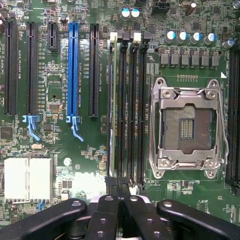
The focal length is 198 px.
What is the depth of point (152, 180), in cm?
20.5
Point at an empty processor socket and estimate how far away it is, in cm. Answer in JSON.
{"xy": [188, 129], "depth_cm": 20.3}
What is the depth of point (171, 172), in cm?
20.6
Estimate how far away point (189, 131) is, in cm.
20.3
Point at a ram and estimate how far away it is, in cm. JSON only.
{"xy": [112, 100], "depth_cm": 20.0}
